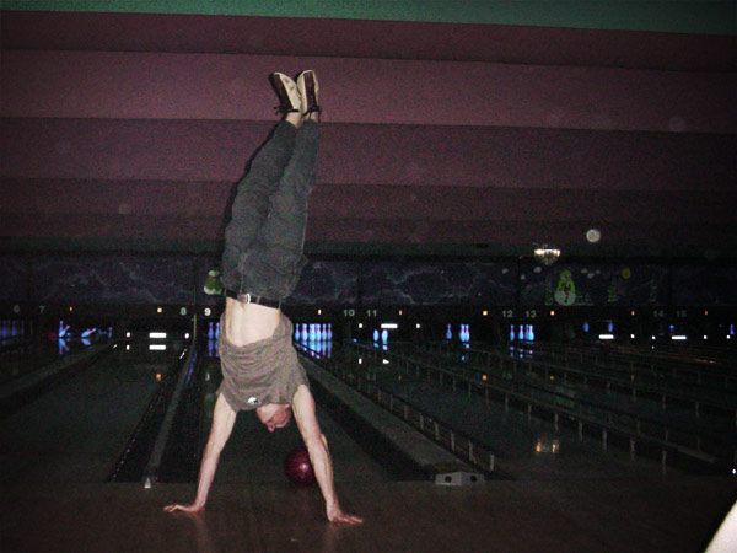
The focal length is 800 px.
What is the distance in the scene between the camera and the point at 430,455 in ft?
18.1

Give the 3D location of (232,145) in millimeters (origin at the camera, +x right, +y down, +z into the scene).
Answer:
(-1304, -1257, 7691)

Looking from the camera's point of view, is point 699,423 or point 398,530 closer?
point 398,530

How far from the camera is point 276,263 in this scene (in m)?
3.39

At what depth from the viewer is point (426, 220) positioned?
12.3 m

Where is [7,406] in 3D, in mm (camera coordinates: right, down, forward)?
(-3820, 1373, 8484)

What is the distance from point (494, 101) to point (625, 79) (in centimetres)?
113

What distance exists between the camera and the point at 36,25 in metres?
5.32

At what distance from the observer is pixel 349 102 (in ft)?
21.3

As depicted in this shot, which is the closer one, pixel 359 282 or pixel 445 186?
pixel 445 186

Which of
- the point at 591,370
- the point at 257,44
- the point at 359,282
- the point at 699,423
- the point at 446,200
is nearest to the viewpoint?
the point at 257,44

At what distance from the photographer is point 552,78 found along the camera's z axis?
264 inches

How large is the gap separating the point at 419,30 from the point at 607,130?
2834 millimetres

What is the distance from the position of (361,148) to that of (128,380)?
5.40 m

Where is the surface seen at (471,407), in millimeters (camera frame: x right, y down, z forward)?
(1216, 1551, 9492)

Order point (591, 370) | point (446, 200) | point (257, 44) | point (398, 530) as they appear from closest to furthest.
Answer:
point (398, 530)
point (257, 44)
point (446, 200)
point (591, 370)

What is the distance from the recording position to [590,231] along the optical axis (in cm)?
1324

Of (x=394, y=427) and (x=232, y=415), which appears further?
(x=394, y=427)

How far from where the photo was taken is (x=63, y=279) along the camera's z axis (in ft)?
53.2

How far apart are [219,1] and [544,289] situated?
14072 millimetres

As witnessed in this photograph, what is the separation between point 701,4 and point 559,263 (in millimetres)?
13187

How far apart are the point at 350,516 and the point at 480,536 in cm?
62

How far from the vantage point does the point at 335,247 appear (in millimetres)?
16938
